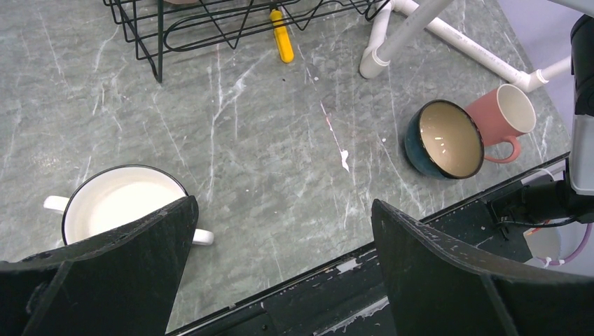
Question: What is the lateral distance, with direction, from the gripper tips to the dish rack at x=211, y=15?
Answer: My estimate is 11.8cm left.

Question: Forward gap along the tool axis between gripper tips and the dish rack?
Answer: 35.8cm forward.

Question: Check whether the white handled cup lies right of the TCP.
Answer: no

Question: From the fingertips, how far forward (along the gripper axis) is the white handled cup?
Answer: About 9.2cm.

